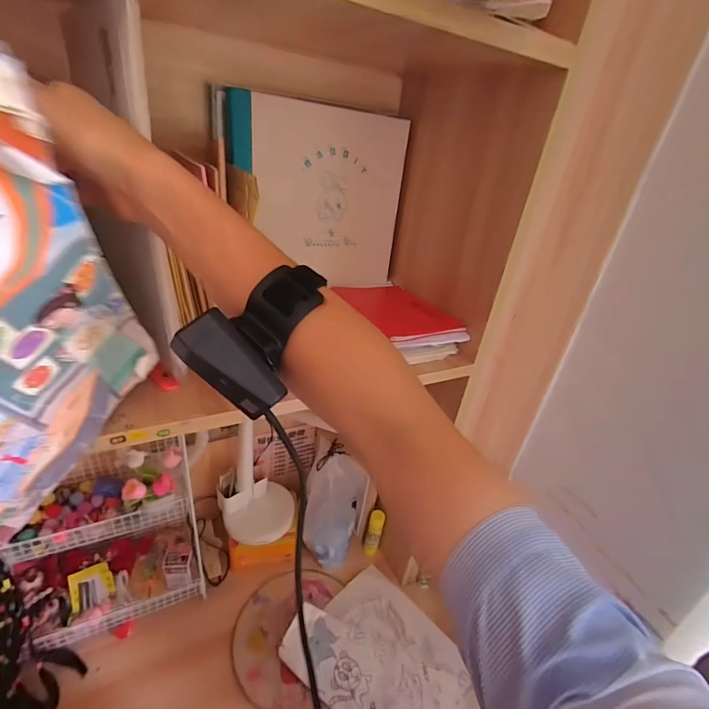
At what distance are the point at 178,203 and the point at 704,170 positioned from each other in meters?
0.51

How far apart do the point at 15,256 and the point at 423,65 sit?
564 mm

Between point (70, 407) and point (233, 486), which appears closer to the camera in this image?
point (70, 407)

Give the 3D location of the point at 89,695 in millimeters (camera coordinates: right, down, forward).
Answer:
(-406, 523, 601)

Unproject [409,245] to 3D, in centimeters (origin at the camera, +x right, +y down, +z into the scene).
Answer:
(8.7, -17.2, 62.3)

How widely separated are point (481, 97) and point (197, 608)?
923mm

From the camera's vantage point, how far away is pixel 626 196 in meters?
0.52

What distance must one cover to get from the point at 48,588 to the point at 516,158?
963 mm

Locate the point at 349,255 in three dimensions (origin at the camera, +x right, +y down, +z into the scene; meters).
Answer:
(-0.007, -0.158, 0.629)

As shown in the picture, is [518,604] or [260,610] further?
[260,610]

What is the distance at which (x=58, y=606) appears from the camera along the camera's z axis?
0.66 meters

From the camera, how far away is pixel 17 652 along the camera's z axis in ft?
1.92

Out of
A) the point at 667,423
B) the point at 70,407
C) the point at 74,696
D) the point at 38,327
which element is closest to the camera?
the point at 38,327

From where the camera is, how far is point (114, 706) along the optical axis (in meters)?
0.60

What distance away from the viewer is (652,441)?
47.7 cm

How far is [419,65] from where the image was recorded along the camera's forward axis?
1.792 feet

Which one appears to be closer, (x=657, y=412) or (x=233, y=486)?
(x=657, y=412)

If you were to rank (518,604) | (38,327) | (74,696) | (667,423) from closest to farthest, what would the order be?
(518,604) → (38,327) → (667,423) → (74,696)

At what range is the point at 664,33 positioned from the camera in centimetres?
42.3

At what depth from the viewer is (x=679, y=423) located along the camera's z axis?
40.7 cm

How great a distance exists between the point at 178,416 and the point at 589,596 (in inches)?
13.52

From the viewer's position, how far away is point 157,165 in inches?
9.51

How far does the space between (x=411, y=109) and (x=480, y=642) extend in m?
0.63
